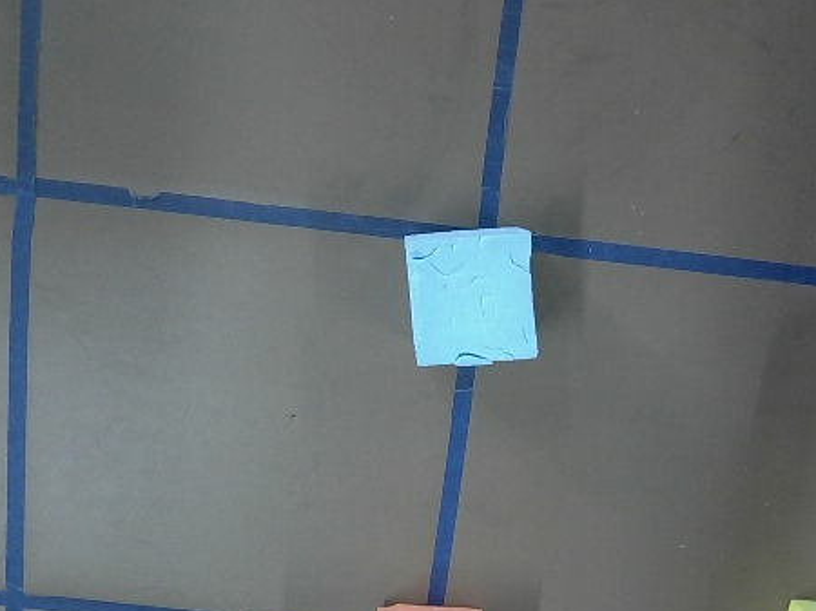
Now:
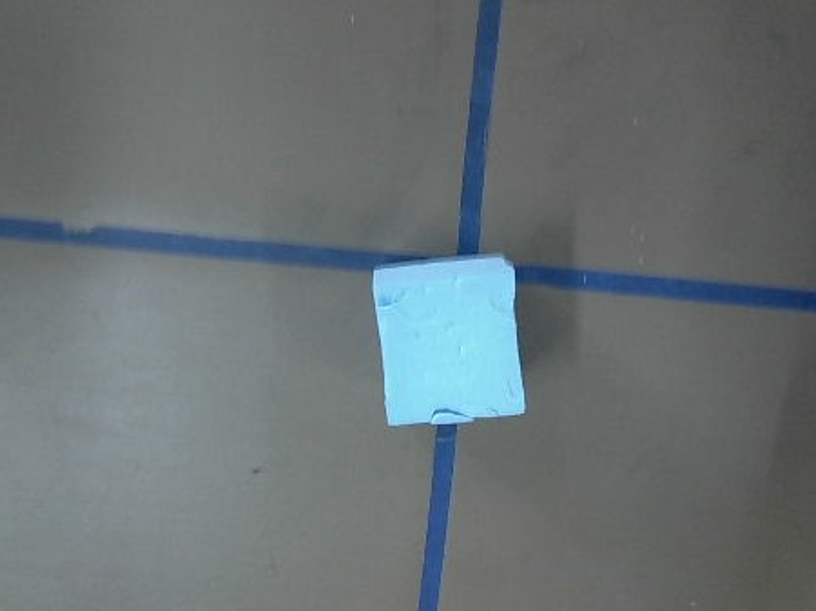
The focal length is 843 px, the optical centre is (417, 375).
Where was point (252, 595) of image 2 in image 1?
[286, 530]
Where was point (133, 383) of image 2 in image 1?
[186, 334]
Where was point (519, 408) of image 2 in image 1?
[533, 353]
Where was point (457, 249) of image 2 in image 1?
[478, 221]
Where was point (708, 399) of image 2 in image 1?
[697, 360]
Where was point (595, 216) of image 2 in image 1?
[601, 193]
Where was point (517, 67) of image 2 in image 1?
[535, 61]
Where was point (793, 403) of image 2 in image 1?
[773, 364]
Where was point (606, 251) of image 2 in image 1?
[610, 224]
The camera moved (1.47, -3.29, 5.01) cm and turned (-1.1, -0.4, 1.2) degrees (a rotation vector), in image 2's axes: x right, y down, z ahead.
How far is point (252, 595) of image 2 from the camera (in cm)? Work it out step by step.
Same point in image 1: (286, 530)
Lens distortion: small
Corrected for the turn = (286, 530) rotated by (1.1, 0.4, -1.2) degrees = (296, 516)
Parallax in y = 516 - 595 = -79 px
Pixels from centre = 516 - 375 = 141 px
Depth = (focal length * move down - pixels from centre * move ahead) / parallax = (843 * (-3.29) - 141 * 5.01) / (-79) = (-2773.47 - 706.41) / (-79) = -3479.88 / (-79) = 44.0 cm
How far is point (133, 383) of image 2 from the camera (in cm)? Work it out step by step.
Same point in image 1: (186, 334)
Lens distortion: small
Corrected for the turn = (186, 334) rotated by (1.1, 0.4, -1.2) degrees = (191, 323)
Parallax in y = 323 - 383 = -60 px
Pixels from centre = 323 - 375 = -52 px
Depth = (focal length * move down - pixels from centre * move ahead) / parallax = (843 * (-3.29) - (-52) * 5.01) / (-60) = (-2773.47 - (-260.52)) / (-60) = -2512.95 / (-60) = 41.9 cm
